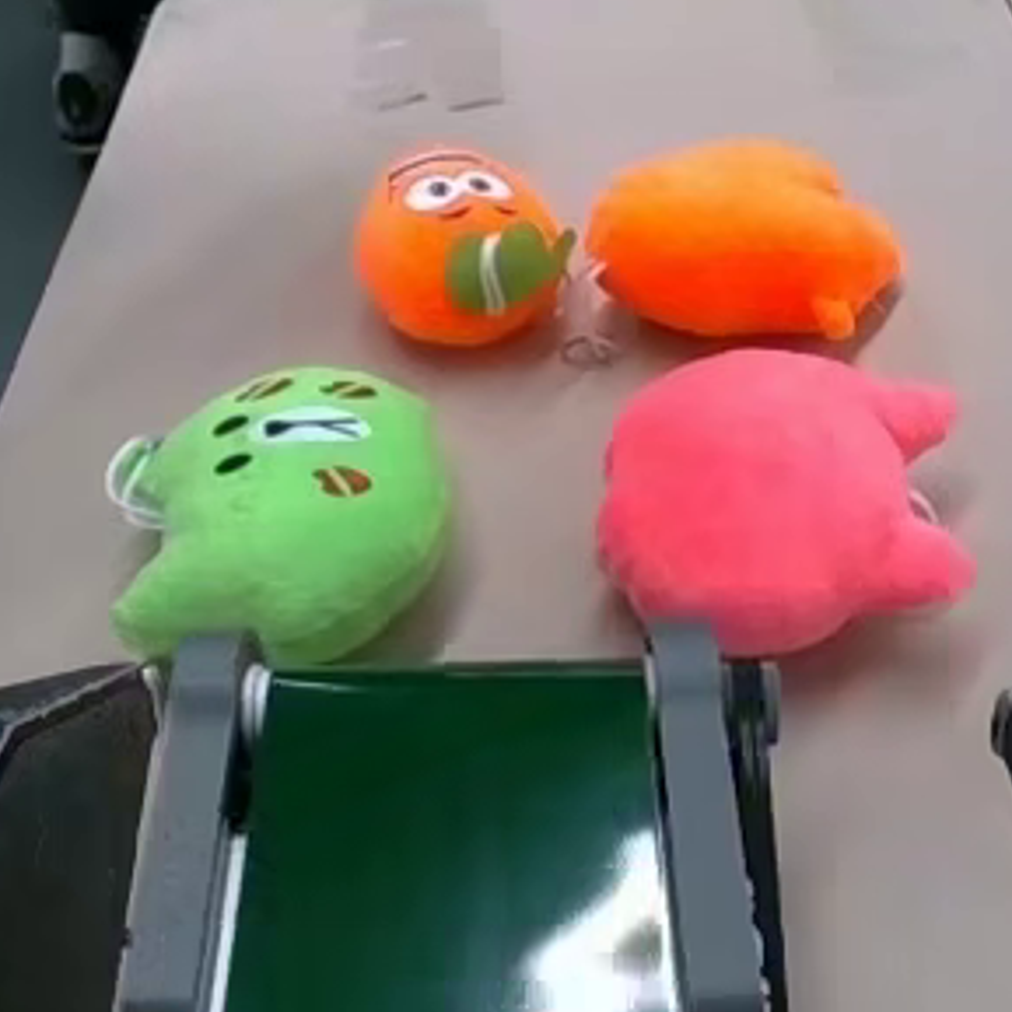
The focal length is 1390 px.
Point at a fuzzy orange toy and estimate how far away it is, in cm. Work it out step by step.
Pixel: (723, 239)
Edge pixels: (589, 234), (897, 242)
Size in pixels = √((897 - 589)² + (242 - 234)²) = 308 px
Physical size ≈ 10.0 cm
Depth = focal length · physical size / size in pixels = 1390 · 10.0 / 308 = 45.1 cm
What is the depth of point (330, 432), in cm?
36.4
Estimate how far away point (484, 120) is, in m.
0.559
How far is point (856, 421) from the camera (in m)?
0.357
